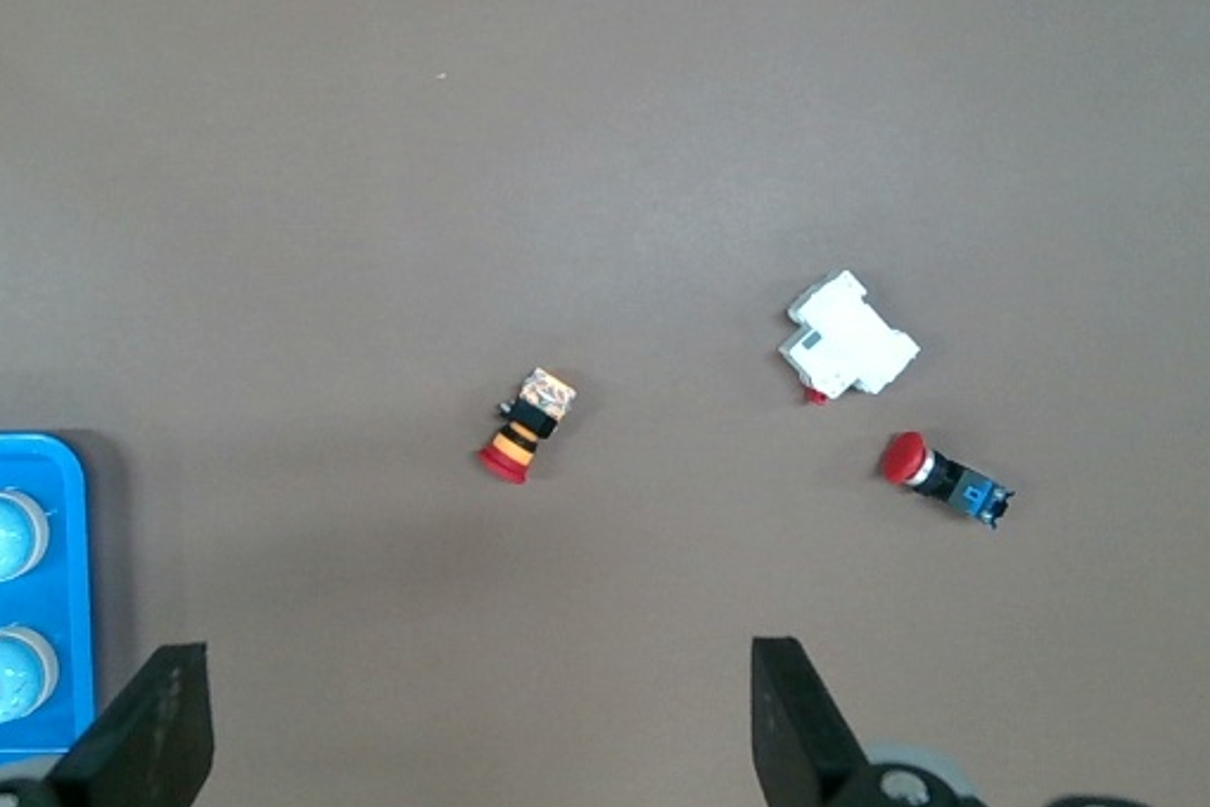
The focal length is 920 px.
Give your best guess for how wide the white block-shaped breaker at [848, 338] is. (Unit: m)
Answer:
0.083 m
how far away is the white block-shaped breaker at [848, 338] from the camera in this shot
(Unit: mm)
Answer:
611 mm
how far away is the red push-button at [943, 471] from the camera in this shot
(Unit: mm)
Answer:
612 mm
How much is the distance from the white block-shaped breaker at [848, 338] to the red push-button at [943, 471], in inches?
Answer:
4.3 in
